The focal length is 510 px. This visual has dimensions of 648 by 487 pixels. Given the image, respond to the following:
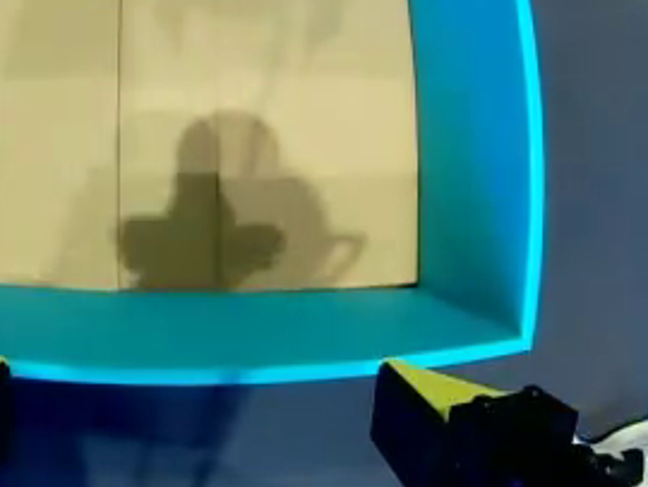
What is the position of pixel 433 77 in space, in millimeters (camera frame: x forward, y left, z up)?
(331, -79, 109)

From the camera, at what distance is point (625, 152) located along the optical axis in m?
0.427

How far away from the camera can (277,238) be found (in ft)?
1.133

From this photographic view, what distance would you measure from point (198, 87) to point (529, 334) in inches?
10.00

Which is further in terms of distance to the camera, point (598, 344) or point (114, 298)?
point (598, 344)

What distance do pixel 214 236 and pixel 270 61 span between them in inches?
4.93

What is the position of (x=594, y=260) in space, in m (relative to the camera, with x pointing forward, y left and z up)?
(0.429, -0.256, -0.023)

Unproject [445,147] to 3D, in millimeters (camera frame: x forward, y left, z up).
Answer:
(326, -82, 61)

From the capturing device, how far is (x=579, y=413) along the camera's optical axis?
17.89 inches

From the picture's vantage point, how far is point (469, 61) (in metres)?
0.281

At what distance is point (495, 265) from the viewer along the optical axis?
0.272 metres

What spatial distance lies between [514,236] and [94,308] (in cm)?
24.1

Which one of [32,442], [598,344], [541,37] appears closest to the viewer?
[32,442]

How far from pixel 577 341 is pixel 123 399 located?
397mm

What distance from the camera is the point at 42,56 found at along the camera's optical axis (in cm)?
28.6

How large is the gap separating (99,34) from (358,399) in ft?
1.074

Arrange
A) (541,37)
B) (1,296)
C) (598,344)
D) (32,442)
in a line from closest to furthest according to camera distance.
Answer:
(1,296)
(32,442)
(541,37)
(598,344)

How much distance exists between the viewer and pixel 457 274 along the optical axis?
0.319 metres

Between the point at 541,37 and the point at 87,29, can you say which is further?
the point at 541,37

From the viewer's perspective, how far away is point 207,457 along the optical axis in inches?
14.13

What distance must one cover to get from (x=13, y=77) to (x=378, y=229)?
278 millimetres

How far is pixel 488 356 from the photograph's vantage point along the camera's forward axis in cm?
24.2

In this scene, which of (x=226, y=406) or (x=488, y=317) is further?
(x=226, y=406)
